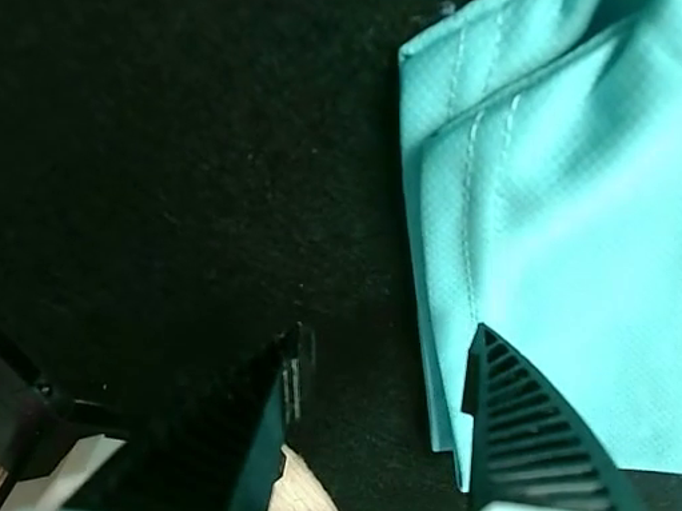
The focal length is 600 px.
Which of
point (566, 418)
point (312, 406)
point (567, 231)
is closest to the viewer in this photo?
point (566, 418)

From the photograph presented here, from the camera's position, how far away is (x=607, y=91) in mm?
116

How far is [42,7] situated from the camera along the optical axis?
115 millimetres

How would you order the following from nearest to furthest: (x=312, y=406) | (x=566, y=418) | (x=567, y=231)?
(x=566, y=418) < (x=567, y=231) < (x=312, y=406)

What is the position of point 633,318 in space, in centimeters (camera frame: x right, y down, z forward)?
(6.8, 1.5, 14.4)

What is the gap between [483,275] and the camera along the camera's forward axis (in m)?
0.14

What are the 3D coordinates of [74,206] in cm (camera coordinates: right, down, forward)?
(-6.2, -1.1, 13.9)

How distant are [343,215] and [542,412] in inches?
2.40

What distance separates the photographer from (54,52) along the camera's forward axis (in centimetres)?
12.0

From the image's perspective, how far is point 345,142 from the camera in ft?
0.42

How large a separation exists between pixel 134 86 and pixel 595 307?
11.4 cm

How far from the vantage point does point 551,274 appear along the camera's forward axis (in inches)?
5.47

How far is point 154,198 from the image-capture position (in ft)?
0.45

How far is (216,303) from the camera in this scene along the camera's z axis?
0.15 m

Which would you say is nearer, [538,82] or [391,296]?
[538,82]

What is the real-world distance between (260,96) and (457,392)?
3.53 inches

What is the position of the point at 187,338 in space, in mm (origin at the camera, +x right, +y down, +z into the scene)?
(-41, 22, 161)

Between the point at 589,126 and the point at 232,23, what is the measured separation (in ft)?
0.24

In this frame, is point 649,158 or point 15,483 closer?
point 649,158

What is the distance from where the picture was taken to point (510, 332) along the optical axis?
14.8 centimetres

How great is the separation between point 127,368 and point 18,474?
0.07 m

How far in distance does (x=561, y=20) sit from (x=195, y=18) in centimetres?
6.8

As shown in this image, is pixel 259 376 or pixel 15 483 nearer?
pixel 259 376
